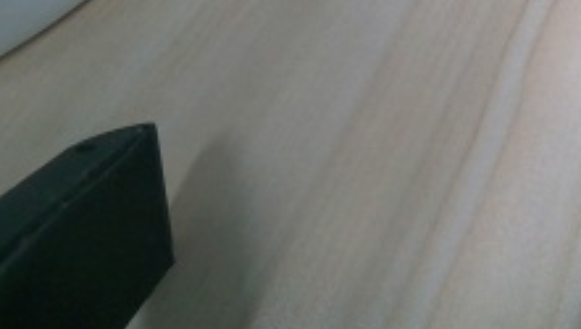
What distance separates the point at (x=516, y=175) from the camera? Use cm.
10 cm, roughly.
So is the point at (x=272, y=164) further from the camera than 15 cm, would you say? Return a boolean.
False
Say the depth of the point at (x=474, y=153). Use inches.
4 in or so.
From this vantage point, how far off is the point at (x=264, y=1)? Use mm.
That's 121 mm.
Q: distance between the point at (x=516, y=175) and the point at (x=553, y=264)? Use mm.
Roughly 17 mm.
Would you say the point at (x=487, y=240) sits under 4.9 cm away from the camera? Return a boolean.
False
